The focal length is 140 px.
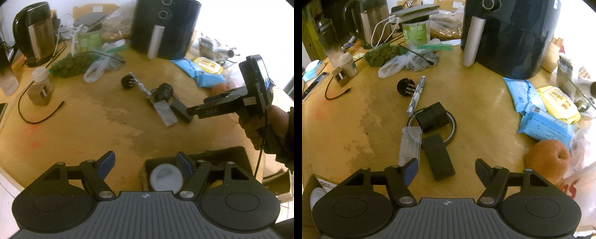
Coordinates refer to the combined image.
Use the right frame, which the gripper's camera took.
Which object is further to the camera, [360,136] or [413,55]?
[413,55]

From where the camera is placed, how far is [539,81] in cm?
34.5

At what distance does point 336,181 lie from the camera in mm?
185

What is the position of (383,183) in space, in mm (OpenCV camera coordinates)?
(-42, 36, 78)

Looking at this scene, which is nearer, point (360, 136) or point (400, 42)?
point (360, 136)

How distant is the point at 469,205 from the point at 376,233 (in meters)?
0.038

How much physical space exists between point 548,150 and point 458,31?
512mm

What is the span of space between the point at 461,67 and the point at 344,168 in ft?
1.230

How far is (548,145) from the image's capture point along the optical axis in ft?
0.553

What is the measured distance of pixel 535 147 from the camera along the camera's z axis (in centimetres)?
19.2

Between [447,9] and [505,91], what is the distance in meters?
0.727

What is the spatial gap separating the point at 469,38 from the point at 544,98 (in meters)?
0.227

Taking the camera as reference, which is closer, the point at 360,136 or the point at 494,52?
the point at 360,136

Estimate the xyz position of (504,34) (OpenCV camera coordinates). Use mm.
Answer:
(132, -218, 245)

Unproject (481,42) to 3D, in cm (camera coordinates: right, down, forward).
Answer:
(8.9, -22.5, 30.4)

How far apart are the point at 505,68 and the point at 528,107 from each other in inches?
5.23

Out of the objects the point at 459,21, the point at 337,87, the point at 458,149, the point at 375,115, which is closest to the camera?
the point at 458,149

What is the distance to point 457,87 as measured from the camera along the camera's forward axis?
0.310 metres

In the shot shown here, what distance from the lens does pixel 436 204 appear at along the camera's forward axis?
0.167ft

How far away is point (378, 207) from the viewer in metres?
0.045

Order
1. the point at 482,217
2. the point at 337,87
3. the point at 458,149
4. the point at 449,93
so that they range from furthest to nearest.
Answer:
the point at 337,87, the point at 449,93, the point at 458,149, the point at 482,217

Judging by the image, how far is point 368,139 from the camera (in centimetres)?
23.6

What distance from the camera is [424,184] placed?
0.198 meters
